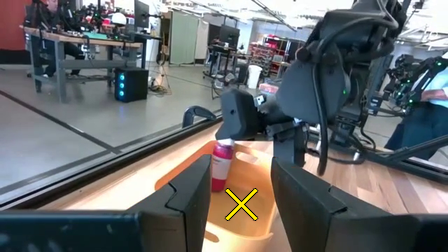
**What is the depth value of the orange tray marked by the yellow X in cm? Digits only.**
38.5

